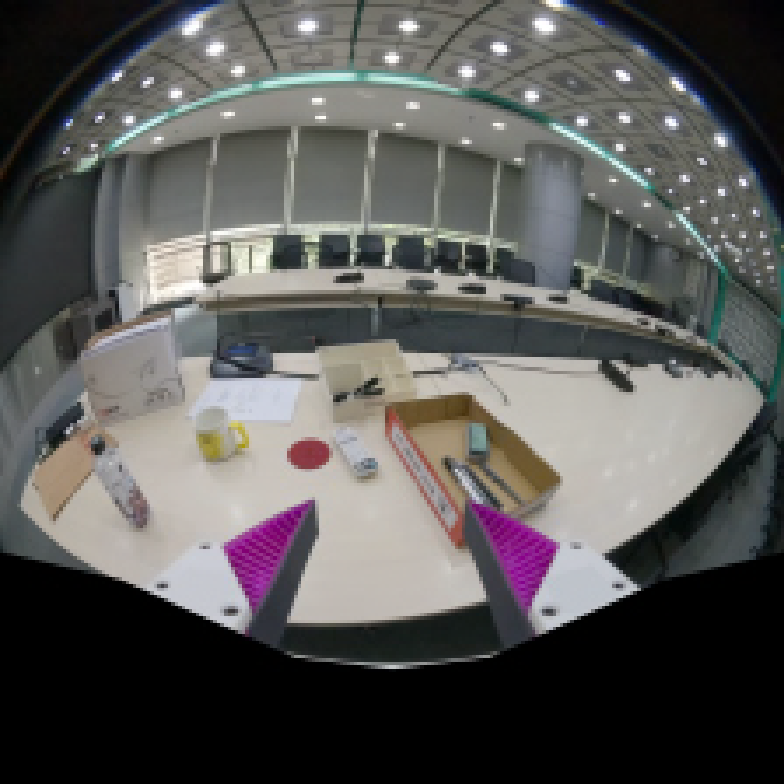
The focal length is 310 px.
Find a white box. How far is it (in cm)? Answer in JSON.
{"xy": [344, 369], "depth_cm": 75.8}
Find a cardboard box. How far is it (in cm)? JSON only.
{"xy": [446, 435], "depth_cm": 70.1}
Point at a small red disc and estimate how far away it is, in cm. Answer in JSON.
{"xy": [306, 456], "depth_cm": 59.9}
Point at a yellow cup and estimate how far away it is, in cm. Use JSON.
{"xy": [218, 439], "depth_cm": 52.6}
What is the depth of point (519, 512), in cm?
46.5
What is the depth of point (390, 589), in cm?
37.5
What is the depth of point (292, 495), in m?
0.512
